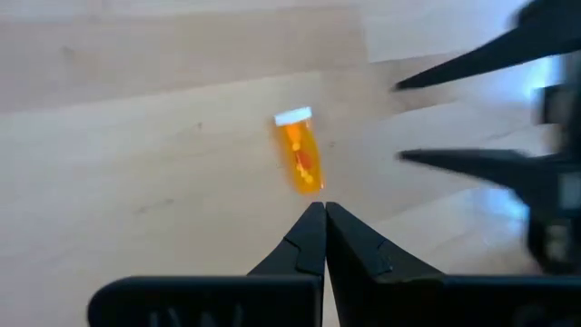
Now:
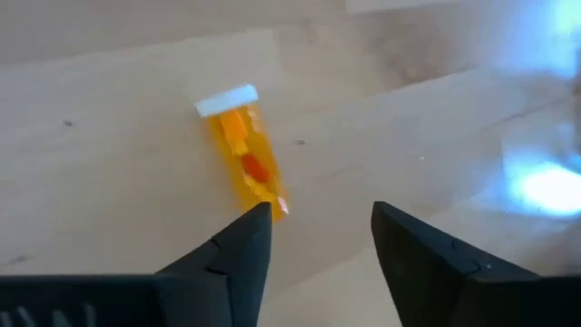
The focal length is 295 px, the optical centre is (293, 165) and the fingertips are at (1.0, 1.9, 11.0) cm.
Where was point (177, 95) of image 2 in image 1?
[262, 112]
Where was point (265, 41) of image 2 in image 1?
[314, 79]
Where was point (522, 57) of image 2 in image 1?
[499, 93]
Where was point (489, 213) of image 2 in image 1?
[465, 210]
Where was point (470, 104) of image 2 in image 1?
[455, 126]
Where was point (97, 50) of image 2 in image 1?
[217, 83]
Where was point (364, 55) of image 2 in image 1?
[378, 90]
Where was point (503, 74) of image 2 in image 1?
[483, 104]
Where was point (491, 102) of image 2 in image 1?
[472, 125]
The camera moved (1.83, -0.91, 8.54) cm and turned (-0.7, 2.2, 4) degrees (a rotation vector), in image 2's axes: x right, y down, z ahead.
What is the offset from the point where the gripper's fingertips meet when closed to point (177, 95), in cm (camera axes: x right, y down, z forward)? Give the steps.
In image 1: (262, 112)
Lens distortion: small
Corrected for the turn = (262, 112) rotated by (0.7, -2.2, -4) degrees = (247, 111)
Disparity in x = 247 - 177 = 70 px
Pixels from centre = 247 - 293 = -46 px
Depth = (focal length × move right - pixels from centre × move ahead) / disparity = (295 × 1.83 - (-46) × 8.54) / 70 = (539.85 - (-392.84)) / 70 = 932.69 / 70 = 13.3 cm
Right of the camera = (x - centre x) × depth / focal length = (177 - 293) × 13.3 / 295 = -5.2 cm
Down from the camera = (y - centre y) × depth / focal length = (95 - 165) × 13.3 / 295 = -3.2 cm
From the fingertips = (right, down, depth) - fingertips = (-5.2, -3.2, 13.3) - (1.0, 1.9, 11.0) = (-6.2, -5.1, 2.3) cm
Is that point where the fingertips would close? no
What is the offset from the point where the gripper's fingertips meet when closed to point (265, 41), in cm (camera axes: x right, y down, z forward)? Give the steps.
In image 1: (314, 79)
Lens distortion: small
Corrected for the turn = (314, 79) rotated by (0.7, -2.2, -4) degrees = (297, 74)
Disparity in y = 74 - 41 = 33 px
Pixels from centre = 74 - 165 = -91 px
Depth = (focal length × move down - pixels from centre × move ahead) / disparity = (295 × (-0.91) - (-91) × 8.54) / 33 = (-268.45 - (-777.14)) / 33 = 508.69 / 33 = 15.4 cm
Right of the camera = (x - centre x) × depth / focal length = (265 - 293) × 15.4 / 295 = -1.5 cm
Down from the camera = (y - centre y) × depth / focal length = (41 - 165) × 15.4 / 295 = -6.5 cm
From the fingertips = (right, down, depth) - fingertips = (-1.5, -6.5, 15.4) - (1.0, 1.9, 11.0) = (-2.5, -8.4, 4.4) cm
Is that point where the fingertips would close? no
